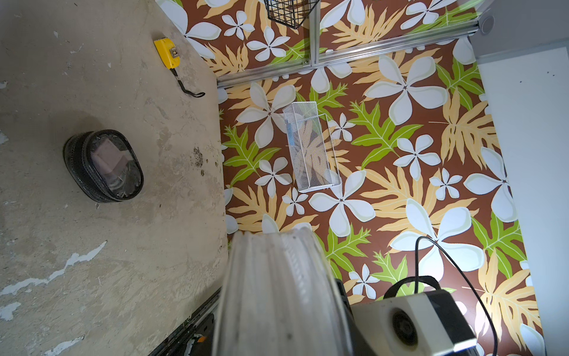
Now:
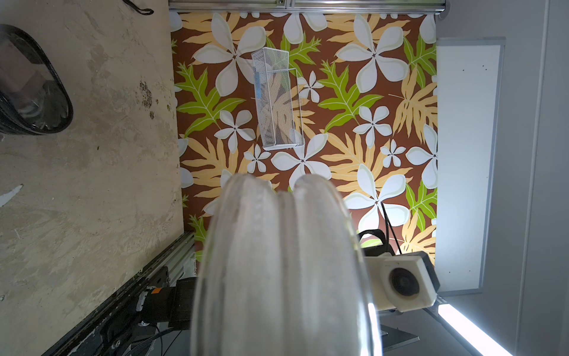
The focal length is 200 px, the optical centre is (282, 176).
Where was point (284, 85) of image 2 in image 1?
[316, 130]
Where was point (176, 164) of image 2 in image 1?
[222, 213]
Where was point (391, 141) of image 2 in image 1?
[442, 170]
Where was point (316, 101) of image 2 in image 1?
[349, 139]
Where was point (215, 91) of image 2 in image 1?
[254, 145]
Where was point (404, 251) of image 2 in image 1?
[487, 304]
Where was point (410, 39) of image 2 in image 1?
[444, 65]
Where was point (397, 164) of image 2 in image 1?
[455, 195]
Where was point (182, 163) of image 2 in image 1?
[228, 210]
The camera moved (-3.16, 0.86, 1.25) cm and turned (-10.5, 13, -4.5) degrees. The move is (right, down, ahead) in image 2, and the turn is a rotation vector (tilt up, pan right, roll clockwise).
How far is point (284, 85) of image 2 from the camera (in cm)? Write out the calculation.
In image 1: (316, 130)
Lens distortion: small, but non-square pixels can throw off triangulation
Depth by eye ≈ 70.6 cm
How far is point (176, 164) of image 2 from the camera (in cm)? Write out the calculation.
In image 1: (222, 213)
Lens distortion: small
With the camera's turn undone = (222, 213) rotated by (10.5, -13, 4.5) degrees = (168, 171)
Shift in x = 168 − 176 = -8 px, too small to triangulate
Depth by eye ≈ 62.0 cm
